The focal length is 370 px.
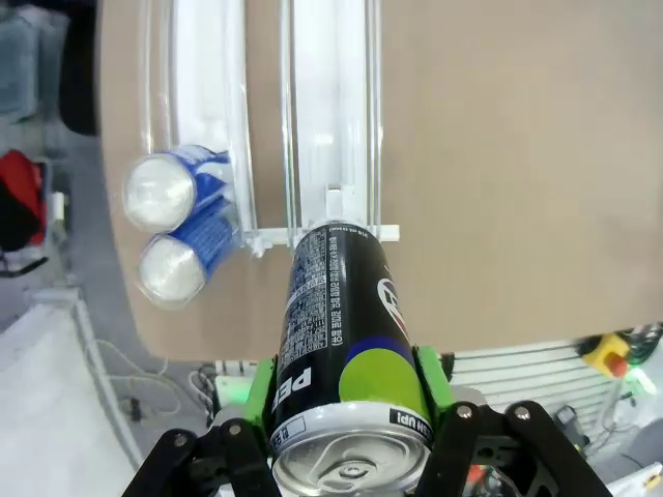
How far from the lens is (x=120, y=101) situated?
31.5 centimetres

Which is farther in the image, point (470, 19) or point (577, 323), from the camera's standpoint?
point (577, 323)

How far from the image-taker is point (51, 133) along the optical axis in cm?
111.8

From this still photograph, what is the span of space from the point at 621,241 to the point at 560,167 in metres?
0.152

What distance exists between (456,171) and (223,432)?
1.103 feet

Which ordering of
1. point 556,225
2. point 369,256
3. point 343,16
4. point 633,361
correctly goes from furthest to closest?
1. point 633,361
2. point 556,225
3. point 343,16
4. point 369,256

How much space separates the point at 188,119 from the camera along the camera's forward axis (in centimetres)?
32.3

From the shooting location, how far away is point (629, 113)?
0.333 metres

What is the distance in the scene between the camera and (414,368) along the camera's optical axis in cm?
12.5

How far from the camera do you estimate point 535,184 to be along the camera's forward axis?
1.206 feet

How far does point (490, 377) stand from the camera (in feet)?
2.094

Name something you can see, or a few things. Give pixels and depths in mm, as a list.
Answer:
- black can (342,322): 132 mm

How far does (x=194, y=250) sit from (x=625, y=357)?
777 mm

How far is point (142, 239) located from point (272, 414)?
331 mm

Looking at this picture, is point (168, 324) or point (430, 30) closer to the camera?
point (430, 30)

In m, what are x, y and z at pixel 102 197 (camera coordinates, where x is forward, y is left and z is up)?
(1.223, 0.908, 0.271)

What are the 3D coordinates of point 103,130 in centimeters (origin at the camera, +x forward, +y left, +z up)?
(32.5, 25.0, 14.5)

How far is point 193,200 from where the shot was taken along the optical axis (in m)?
0.224
